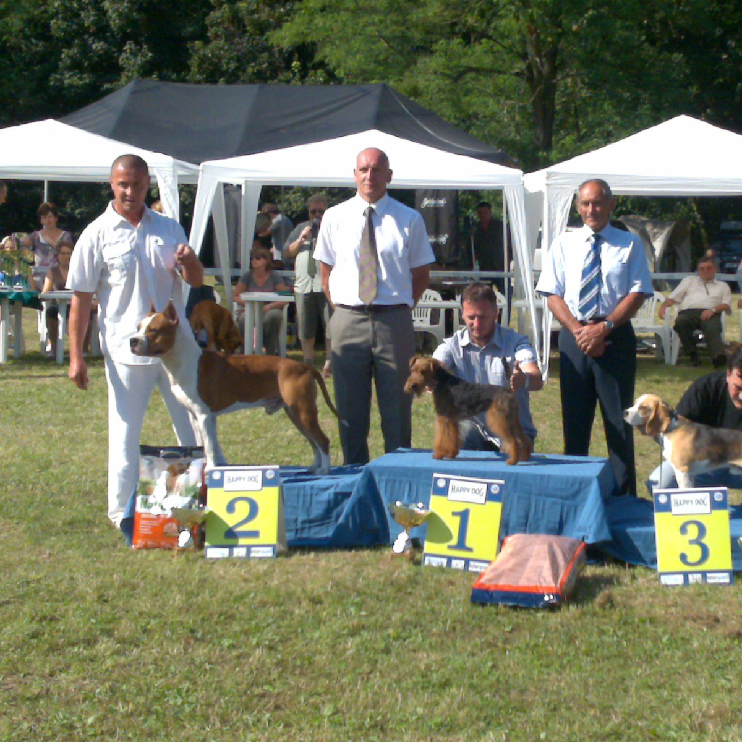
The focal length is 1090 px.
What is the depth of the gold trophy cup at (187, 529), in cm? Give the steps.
Edges: (190, 507), (190, 548)
Physical span ≈ 19.2 cm
Span in the image = 548 − 507 = 41 px
Depth = focal length × physical span ÷ span in the image = 1090 × 19.2 ÷ 41 = 510.4 cm
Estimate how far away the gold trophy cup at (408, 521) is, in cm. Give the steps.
Edges: (409, 504), (409, 558)
Physical span ≈ 24.6 cm
Span in the image = 558 − 504 = 54 px
Depth = focal length × physical span ÷ span in the image = 1090 × 24.6 ÷ 54 = 496.6 cm
